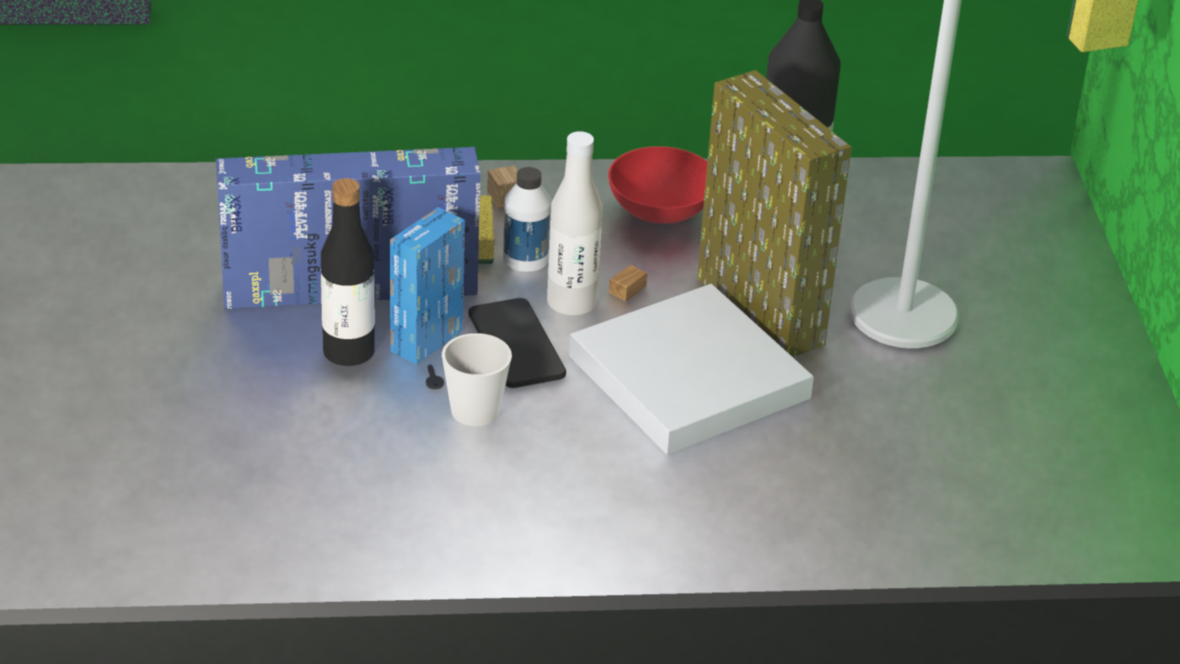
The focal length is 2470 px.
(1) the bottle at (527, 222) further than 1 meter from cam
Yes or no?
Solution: Yes
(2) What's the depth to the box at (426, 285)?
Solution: Close to 2.80 meters.
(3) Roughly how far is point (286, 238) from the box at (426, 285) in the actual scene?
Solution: It's about 0.19 meters.
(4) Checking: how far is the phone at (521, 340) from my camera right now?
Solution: Estimated at 2.88 meters.
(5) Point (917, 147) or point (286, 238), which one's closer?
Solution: Should be point (286, 238).
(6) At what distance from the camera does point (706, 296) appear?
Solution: Roughly 2.93 meters.
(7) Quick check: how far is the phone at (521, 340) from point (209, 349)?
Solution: ~0.36 meters
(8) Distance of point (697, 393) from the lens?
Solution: It's 2.78 meters away.
